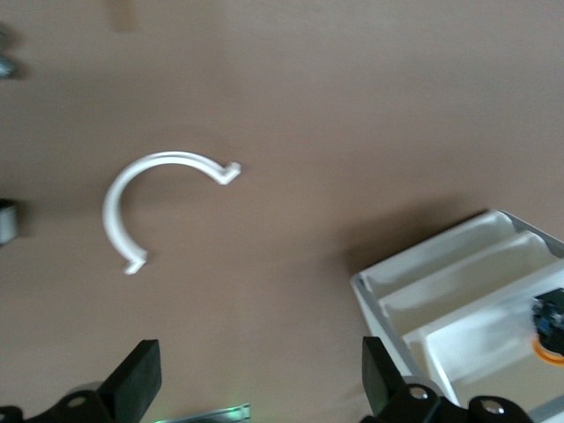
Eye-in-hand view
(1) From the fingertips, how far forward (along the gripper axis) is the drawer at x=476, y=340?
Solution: ~9.6 inches
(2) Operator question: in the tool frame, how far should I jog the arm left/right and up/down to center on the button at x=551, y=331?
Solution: 12.6 inches to the right, 3.7 inches down
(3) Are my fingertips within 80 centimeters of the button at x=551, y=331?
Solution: yes
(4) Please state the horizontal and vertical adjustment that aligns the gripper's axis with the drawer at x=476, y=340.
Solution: 9.7 inches to the right, 4.5 inches down
